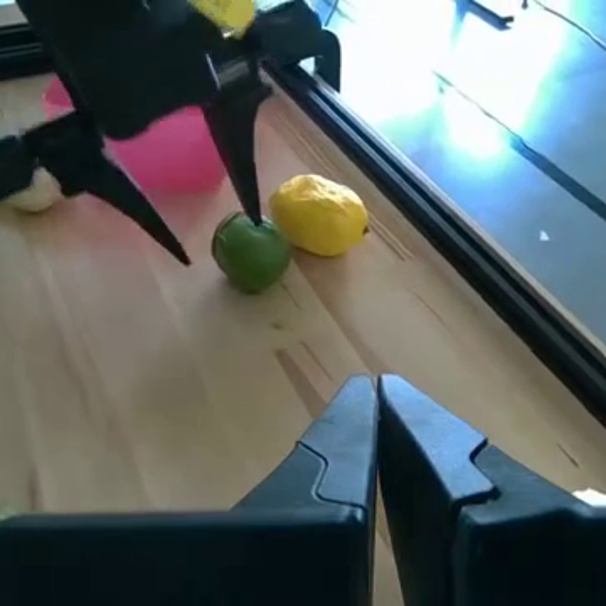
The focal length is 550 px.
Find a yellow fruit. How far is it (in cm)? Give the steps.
Position in the image: (315, 207)
Endpoints: (272, 198), (365, 233)
Apparent span = √((365 − 272)² + (233 − 198)²) = 99 px
Real span ≈ 6.5 cm
Depth = focal length × real span / apparent span = 550 × 6.5 / 99 = 36.1 cm
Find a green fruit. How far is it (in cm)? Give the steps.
Position in the image: (251, 251)
Endpoints: (227, 217), (273, 283)
Apparent span = √((273 − 227)² + (283 − 217)²) = 80 px
Real span ≈ 4.9 cm
Depth = focal length × real span / apparent span = 550 × 4.9 / 80 = 33.7 cm
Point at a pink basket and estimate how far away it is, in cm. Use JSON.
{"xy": [170, 159], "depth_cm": 39.2}
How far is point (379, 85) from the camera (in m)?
2.380
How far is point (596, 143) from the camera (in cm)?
213.6
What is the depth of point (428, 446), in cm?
7.4
